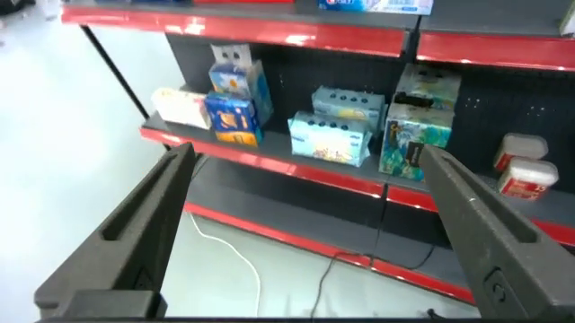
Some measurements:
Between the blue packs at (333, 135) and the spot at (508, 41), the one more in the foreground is the spot at (508, 41).
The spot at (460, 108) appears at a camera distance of 799 mm.
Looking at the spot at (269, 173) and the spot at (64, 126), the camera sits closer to the spot at (269, 173).
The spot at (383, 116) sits 832 mm from the camera.
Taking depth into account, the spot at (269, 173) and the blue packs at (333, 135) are 585 mm apart.
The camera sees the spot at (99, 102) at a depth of 2130 mm.
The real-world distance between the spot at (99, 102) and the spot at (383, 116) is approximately 2127 mm.
